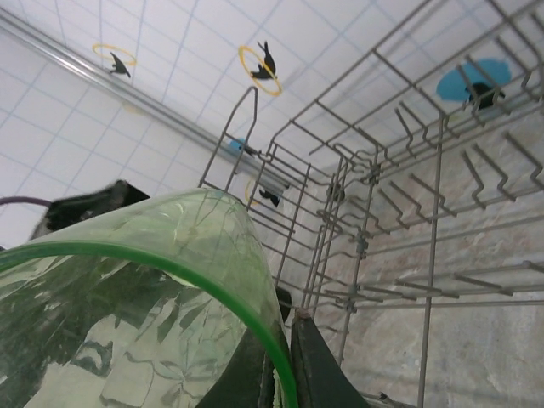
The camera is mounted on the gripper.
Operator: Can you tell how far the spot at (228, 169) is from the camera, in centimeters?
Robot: 88.3 cm
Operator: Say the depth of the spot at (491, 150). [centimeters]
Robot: 37.4 cm
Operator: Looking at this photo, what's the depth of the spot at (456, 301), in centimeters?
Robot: 32.4 cm
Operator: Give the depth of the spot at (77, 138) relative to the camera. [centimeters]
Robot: 73.6 cm
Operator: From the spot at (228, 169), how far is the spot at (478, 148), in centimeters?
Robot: 61.6 cm
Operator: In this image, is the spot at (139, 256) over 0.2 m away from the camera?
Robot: Nope
